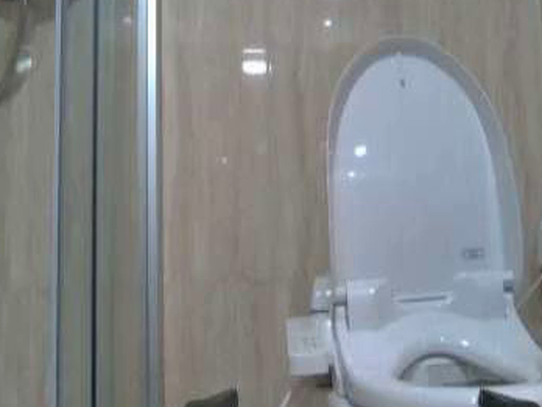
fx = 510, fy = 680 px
What's the toilet lid's width? Use a full sentence.
The physical width of the toilet lid comes out to 38.6 centimetres.
How far is the toilet lid from where the picture was taken? Use a full sentence.
The distance between the camera and the toilet lid comes out to 107.3 centimetres.
